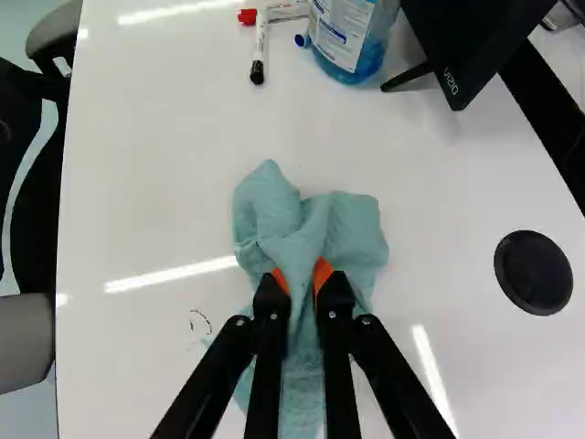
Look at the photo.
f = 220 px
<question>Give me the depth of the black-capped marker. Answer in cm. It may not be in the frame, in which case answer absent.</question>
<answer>30 cm from the camera.</answer>
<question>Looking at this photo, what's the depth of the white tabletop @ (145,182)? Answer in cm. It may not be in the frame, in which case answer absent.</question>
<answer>26 cm or so.</answer>
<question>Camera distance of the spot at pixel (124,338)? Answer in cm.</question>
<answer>Maybe 21 cm.</answer>
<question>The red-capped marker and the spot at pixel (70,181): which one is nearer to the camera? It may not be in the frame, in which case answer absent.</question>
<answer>The spot at pixel (70,181), it seems.</answer>
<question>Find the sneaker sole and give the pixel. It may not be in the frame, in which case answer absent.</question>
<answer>absent</answer>
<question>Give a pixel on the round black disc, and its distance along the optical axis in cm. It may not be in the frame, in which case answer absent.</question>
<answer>(534,273), 23 cm</answer>
